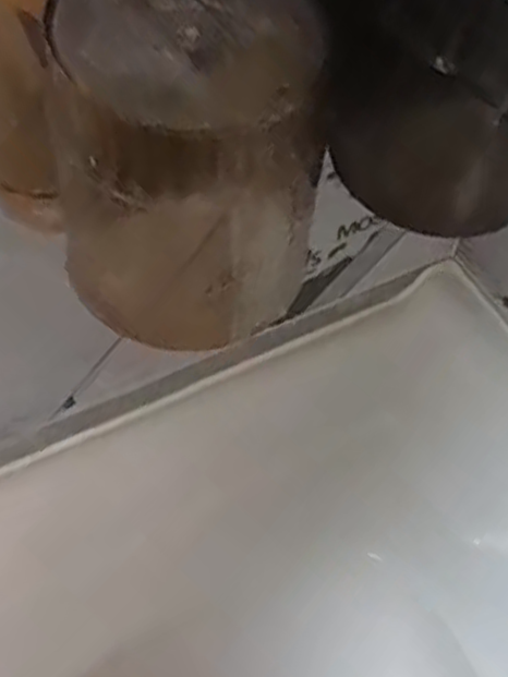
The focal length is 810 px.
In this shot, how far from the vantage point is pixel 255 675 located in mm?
509

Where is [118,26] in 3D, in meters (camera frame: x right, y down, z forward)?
(-0.033, -0.075, 0.201)

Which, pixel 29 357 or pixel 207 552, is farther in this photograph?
pixel 207 552

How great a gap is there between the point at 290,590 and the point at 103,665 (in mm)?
124

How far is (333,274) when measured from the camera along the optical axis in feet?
1.66

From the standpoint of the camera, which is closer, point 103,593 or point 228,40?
point 228,40

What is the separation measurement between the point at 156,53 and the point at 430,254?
1.236 feet

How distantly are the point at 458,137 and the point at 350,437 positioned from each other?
0.28 m

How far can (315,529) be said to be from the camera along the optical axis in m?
0.52

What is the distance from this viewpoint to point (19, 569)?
0.47 meters

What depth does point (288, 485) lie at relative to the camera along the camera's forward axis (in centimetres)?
52.0

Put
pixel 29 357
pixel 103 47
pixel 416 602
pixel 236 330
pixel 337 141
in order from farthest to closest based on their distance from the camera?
pixel 416 602 → pixel 29 357 → pixel 337 141 → pixel 236 330 → pixel 103 47

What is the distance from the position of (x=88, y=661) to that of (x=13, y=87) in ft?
1.10

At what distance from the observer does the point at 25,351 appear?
0.42m

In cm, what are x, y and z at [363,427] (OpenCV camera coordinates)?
(7.2, 5.9, 52.8)

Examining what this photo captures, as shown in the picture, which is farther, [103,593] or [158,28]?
[103,593]

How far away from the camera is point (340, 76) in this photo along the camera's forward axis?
28.5cm

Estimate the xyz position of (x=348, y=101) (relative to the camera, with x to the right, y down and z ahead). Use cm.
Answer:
(3.4, -8.4, 28.8)

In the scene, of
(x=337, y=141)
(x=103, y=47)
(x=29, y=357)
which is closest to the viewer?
(x=103, y=47)

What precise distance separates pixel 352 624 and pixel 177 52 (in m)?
0.42

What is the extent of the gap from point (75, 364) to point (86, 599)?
138 millimetres

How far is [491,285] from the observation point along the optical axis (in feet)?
1.75

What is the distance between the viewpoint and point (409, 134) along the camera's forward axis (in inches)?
11.39
